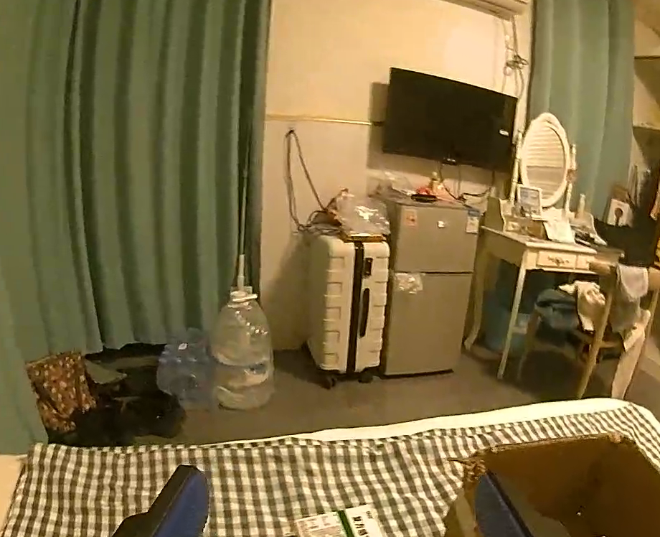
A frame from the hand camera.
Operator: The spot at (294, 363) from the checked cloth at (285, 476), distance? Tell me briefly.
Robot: Straight line: 5.2 feet.
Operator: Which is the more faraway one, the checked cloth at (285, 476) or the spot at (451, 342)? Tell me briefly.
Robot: The spot at (451, 342) lies farther out.
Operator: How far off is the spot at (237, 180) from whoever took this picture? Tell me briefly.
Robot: 6.7 feet from the camera.
